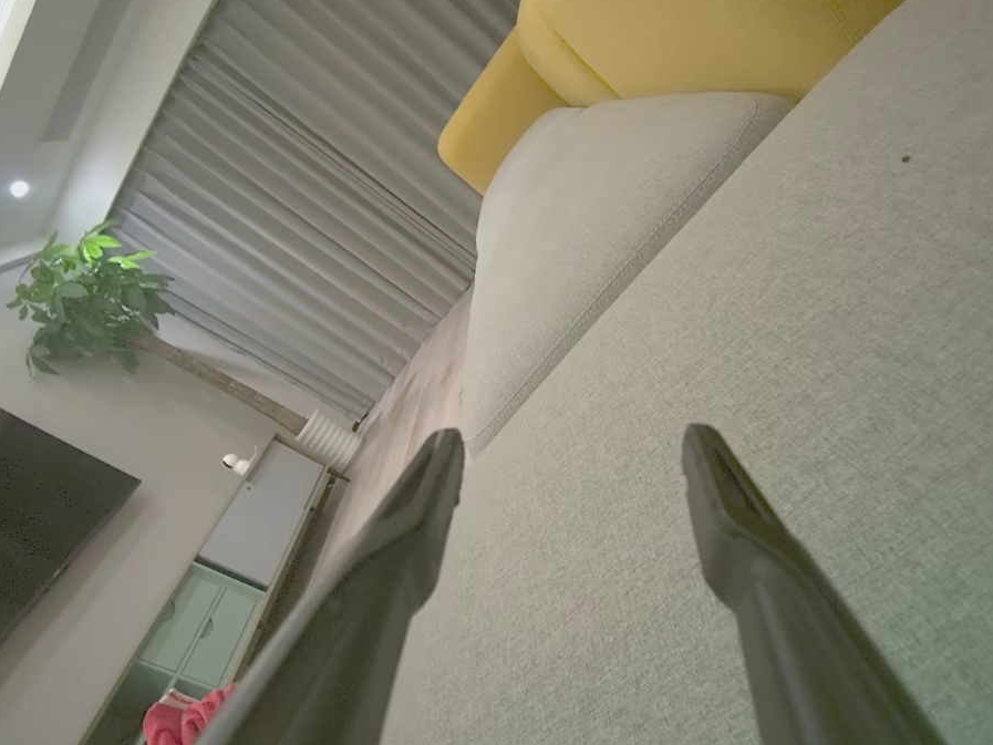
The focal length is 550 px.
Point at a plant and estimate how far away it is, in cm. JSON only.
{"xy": [82, 300], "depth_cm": 281.1}
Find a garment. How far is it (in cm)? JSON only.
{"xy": [183, 721], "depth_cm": 51.7}
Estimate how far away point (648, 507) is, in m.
0.243
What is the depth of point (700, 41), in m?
0.691
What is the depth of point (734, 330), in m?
0.269
